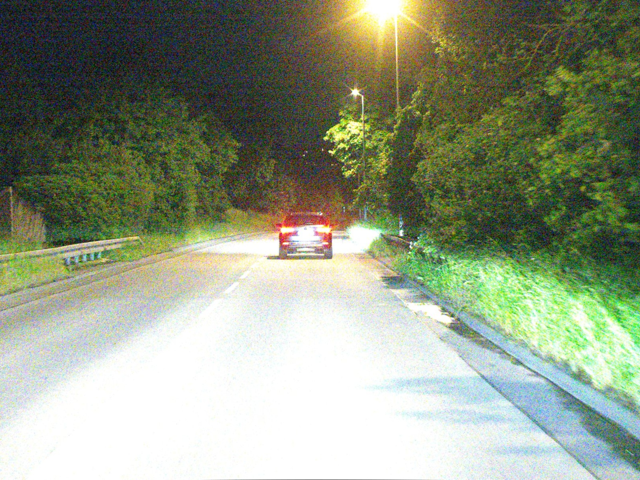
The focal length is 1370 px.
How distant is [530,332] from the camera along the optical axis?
1435cm

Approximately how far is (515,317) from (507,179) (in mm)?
3108

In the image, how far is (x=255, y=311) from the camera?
21.9 meters

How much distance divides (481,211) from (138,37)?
50.3 metres

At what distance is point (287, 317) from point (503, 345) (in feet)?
17.3

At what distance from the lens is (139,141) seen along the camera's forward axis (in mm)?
56808

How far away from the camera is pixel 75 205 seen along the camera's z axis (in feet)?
124

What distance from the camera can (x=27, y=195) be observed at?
33992 mm

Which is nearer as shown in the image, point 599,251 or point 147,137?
point 599,251

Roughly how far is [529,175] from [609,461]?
32.9 feet

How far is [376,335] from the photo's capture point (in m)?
17.8

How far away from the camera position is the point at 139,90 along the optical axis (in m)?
59.7

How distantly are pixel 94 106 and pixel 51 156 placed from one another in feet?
57.9

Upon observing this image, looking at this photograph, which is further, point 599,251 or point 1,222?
point 1,222

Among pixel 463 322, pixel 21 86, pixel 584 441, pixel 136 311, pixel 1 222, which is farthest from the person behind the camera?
pixel 21 86

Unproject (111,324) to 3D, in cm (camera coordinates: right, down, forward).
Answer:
(-296, 119, 1944)

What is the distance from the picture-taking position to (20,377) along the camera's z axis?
43.3 ft

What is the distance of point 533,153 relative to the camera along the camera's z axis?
16596 millimetres

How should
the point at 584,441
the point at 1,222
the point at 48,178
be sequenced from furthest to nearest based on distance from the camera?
the point at 48,178
the point at 1,222
the point at 584,441

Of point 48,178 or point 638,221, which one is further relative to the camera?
point 48,178

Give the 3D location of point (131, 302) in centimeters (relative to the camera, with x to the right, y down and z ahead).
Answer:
(-328, 108, 2387)

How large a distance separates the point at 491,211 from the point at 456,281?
3644mm

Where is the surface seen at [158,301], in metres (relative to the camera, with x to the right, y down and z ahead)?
(-2.84, 1.07, 23.99)
